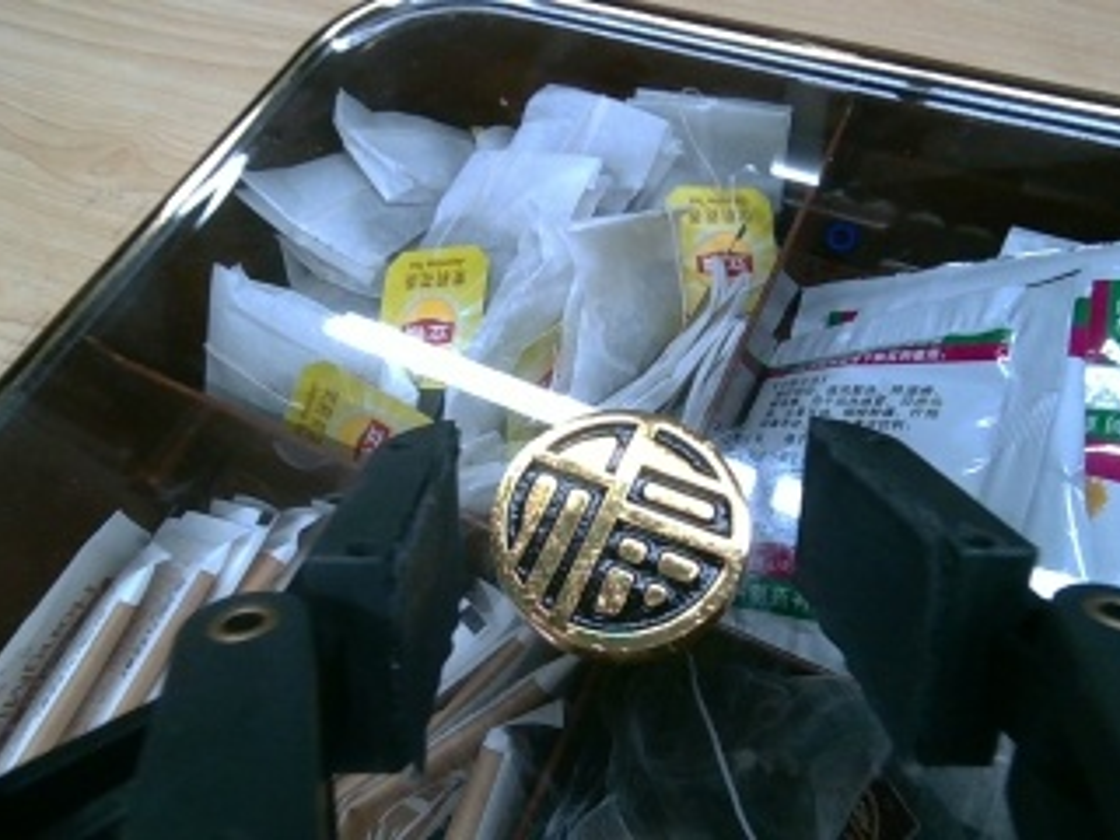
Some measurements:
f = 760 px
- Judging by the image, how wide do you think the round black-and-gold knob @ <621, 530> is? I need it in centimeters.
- 2.8 cm
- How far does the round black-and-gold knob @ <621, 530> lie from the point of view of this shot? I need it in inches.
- 3.3 in
